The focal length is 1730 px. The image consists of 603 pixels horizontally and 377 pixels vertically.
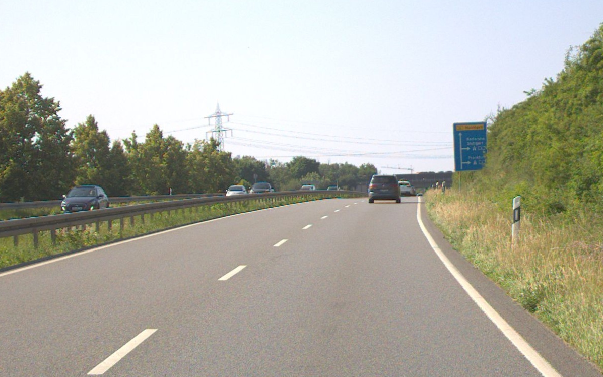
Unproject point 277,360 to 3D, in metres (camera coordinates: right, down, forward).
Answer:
(-0.20, 1.44, 14.58)

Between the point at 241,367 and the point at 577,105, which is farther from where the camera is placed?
the point at 577,105

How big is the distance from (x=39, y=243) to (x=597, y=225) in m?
11.4

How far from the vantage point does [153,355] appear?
14.9 metres

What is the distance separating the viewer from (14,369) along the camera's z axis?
45.8 feet

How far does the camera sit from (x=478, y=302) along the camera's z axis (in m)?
21.2

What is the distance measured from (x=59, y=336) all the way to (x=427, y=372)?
4.51 m

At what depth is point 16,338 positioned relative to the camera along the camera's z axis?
54.1ft

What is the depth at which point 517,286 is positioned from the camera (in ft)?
77.3

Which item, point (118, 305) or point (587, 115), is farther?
point (587, 115)

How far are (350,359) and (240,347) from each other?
134cm

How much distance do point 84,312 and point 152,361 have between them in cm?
532

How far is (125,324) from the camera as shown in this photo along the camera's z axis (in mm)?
17964

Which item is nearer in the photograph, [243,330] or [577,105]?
[243,330]

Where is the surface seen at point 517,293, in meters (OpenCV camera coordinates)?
(2.86, 1.38, 22.81)

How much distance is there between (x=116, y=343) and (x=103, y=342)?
0.12 m

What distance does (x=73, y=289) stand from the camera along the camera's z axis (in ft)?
77.6

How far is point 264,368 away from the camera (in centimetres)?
1399

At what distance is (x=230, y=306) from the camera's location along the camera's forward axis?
20.5 metres

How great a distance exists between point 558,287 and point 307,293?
4362 millimetres

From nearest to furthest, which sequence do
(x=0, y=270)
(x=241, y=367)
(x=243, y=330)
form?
(x=241, y=367), (x=243, y=330), (x=0, y=270)

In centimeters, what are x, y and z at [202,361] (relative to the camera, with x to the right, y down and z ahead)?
(-83, 144, 1450)

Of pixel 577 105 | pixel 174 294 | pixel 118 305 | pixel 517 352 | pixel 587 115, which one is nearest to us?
pixel 517 352
